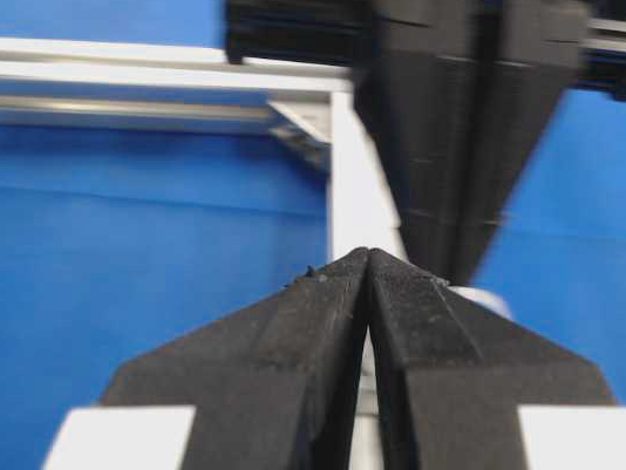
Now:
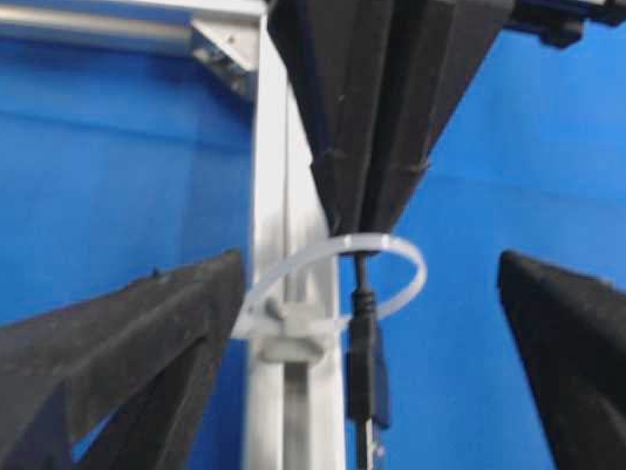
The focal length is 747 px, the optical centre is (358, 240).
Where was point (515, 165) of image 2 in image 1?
[585, 217]
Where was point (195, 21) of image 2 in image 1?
[272, 102]
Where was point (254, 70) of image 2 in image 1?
[329, 143]
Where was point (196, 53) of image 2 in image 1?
[273, 130]
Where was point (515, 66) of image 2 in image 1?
[577, 122]
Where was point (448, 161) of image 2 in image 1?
[519, 216]
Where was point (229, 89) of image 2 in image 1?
[304, 162]
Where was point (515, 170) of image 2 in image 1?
[586, 221]
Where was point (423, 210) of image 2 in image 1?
[498, 264]
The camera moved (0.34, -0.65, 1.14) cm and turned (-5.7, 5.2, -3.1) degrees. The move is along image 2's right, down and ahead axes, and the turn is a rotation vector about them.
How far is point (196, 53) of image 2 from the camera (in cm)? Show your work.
In image 1: (273, 130)
Lens distortion: small
Without the rotation = (273, 130) rotated by (5.7, -5.2, 3.1) degrees = (209, 44)
Shift in x = 209 − 196 = 13 px
Pixels from centre = 209 − 358 = -149 px
Depth = (focal length × move right − pixels from centre × move ahead) / shift = (747 × 0.34 − (-149) × 1.14) / 13 = (253.98 − (-169.86)) / 13 = 423.84 / 13 = 32.6 cm
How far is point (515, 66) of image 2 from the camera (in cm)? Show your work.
In image 1: (577, 122)
Lens distortion: small
Without the rotation = (577, 122) rotated by (5.7, -5.2, 3.1) degrees = (517, 58)
Shift in y = 58 − 66 = -8 px, too small to triangulate
Depth ≈ 38.6 cm
